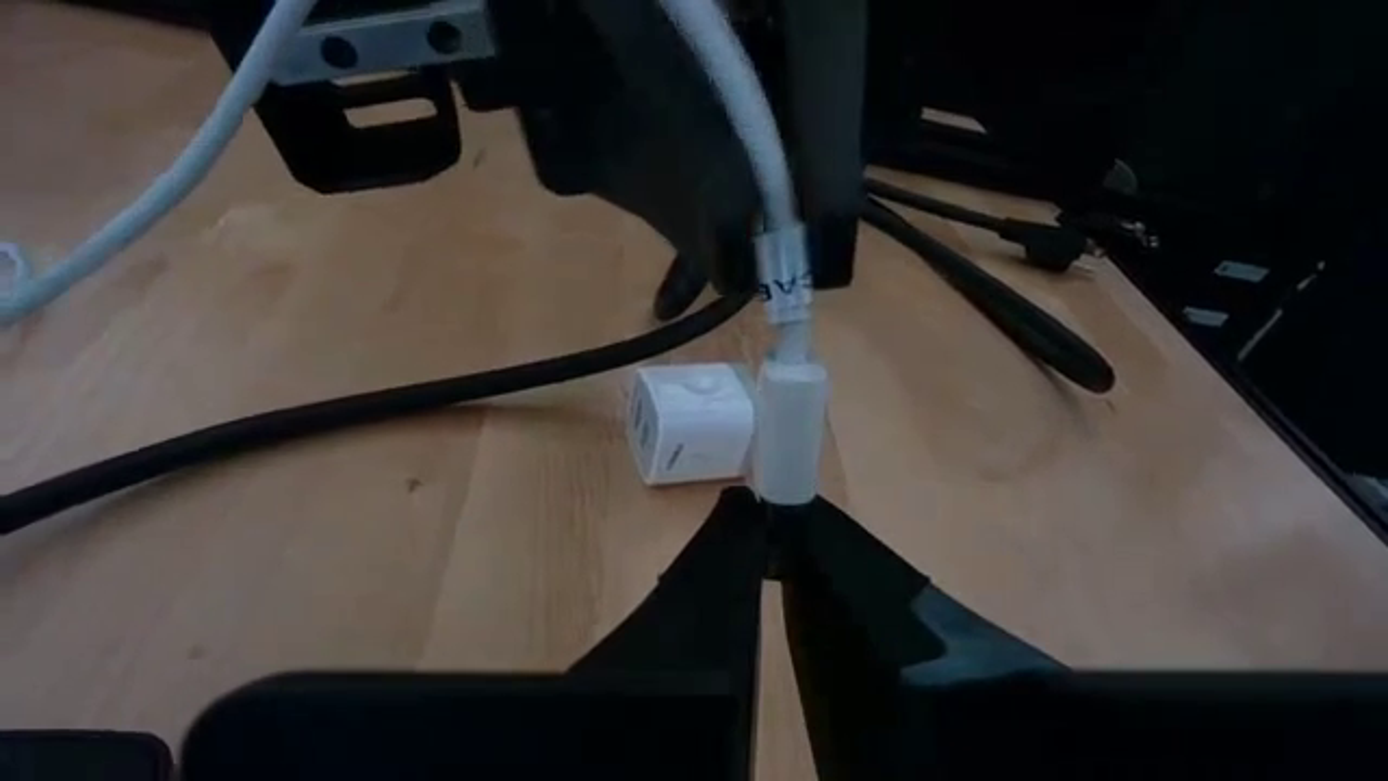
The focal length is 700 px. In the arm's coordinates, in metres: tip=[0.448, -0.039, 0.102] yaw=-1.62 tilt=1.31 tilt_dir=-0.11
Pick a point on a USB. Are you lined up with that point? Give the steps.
USB: pixel (786, 424)
Going straight down, the gripper lands at: (764, 520)
Gap right in the picture ≈ -0.004 m
Gap up in the picture ≈ -0.004 m
Picture right, in the arm's axes = (cos(yaw), sin(yaw)) = (cos(-1.62), sin(-1.62)) = (-0.049, -0.999)
Picture up, in the arm's axes = (-sin(yaw), cos(yaw)) = (0.999, -0.049)
Move = gap right × picture right + gap up × picture up = -0.004 × (-0.049, -0.999) + (-0.004) × (0.999, -0.049) = (-0.004, 0.004) m
Goal = tip + move = (0.448, -0.039) + (-0.004, 0.004) = (0.444, -0.035) m
Length of the move = √((-0.004)² + 0.004²) = 0.006 m
Lined up (within 0.02 m)? 0.006 < 0.02, so yes
